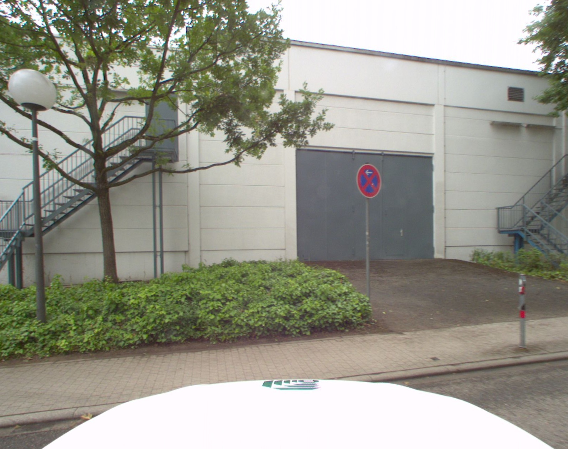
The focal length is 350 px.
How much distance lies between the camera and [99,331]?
16.2ft

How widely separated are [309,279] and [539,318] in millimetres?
4227

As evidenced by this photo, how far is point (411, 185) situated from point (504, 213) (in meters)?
4.55

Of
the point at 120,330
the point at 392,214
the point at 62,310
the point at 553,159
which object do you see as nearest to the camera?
the point at 120,330

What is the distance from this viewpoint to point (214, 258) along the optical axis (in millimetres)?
12115

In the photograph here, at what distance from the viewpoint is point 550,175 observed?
50.4ft

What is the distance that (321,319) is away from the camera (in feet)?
18.2

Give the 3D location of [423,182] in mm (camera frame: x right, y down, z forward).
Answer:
(5678, -1665, 14178)

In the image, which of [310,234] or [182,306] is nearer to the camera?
[182,306]

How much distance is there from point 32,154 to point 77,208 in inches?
254

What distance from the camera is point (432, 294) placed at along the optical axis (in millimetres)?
7873

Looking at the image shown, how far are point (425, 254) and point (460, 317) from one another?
26.9 ft

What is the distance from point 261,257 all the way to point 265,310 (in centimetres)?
698

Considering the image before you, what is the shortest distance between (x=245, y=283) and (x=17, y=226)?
27.4ft

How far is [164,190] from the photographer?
38.3 feet

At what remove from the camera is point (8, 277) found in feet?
32.4

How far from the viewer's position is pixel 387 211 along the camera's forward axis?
1375 cm

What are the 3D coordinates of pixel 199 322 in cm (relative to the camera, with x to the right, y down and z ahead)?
(-127, 147, 517)

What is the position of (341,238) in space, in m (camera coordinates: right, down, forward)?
(2.24, 0.55, 13.28)

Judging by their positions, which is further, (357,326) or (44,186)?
(44,186)

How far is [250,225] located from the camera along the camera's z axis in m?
12.5

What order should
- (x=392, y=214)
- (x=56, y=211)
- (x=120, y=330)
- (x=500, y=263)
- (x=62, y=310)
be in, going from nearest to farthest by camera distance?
(x=120, y=330) < (x=62, y=310) < (x=56, y=211) < (x=500, y=263) < (x=392, y=214)

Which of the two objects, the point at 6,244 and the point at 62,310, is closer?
the point at 62,310
